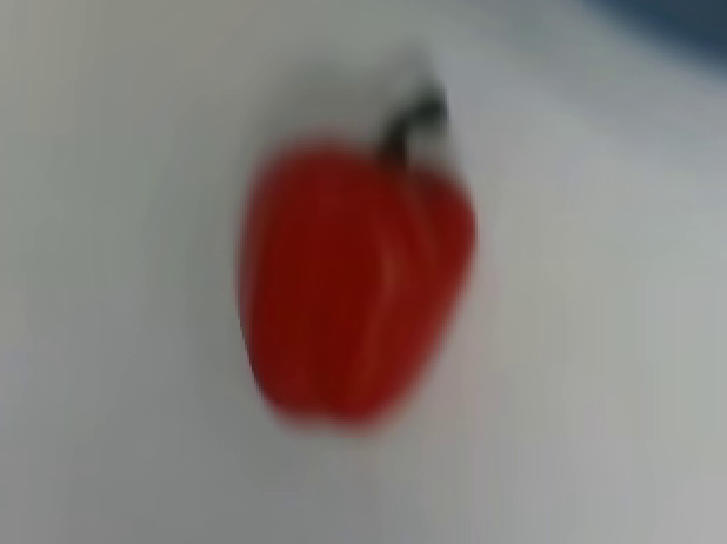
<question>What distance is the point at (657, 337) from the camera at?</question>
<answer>39.7 centimetres</answer>
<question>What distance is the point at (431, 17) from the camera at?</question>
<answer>40.9 centimetres</answer>
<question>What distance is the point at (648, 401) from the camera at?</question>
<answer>39.6 centimetres</answer>
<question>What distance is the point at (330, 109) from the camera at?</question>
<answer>41.1 centimetres</answer>
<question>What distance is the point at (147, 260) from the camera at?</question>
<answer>41.5 centimetres</answer>
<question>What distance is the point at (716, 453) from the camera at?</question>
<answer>39.3 centimetres</answer>
